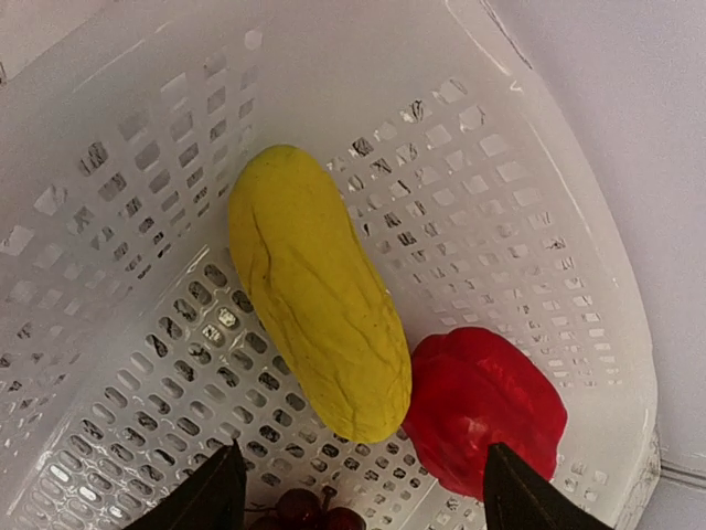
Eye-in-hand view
Q: With x right, y up, z backward as the camera axes, give the position of the pepper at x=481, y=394 relative to the gripper's fingertips in cm.
A: (5.0, 0.2, -5.3)
